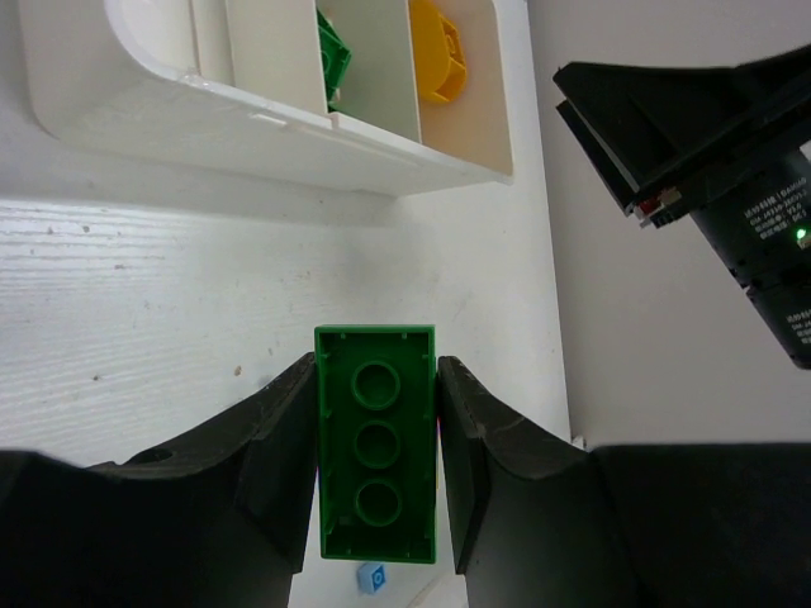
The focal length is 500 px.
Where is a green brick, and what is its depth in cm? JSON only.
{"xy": [375, 367], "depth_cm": 13.5}
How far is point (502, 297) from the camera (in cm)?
56.1
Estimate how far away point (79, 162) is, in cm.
20.7
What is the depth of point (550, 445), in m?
0.079
